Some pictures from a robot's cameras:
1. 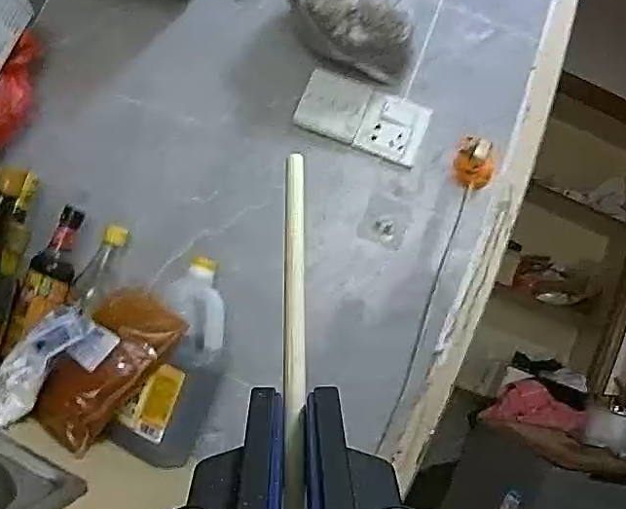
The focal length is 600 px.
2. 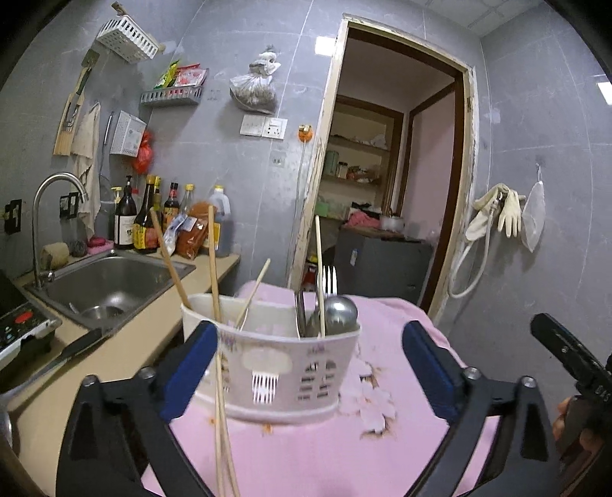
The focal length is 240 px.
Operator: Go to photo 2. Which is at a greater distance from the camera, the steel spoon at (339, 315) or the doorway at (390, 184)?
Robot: the doorway
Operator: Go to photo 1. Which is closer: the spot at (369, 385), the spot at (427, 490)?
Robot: the spot at (369, 385)
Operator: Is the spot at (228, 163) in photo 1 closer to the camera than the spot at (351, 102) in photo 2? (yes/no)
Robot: yes
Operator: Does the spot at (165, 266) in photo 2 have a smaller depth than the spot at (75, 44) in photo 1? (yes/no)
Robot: yes
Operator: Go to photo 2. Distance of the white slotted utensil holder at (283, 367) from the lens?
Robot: 20.1 centimeters
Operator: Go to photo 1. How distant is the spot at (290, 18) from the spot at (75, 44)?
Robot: 32.9 centimeters
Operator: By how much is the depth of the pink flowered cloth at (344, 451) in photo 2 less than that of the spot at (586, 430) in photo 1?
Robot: 123.4 centimeters
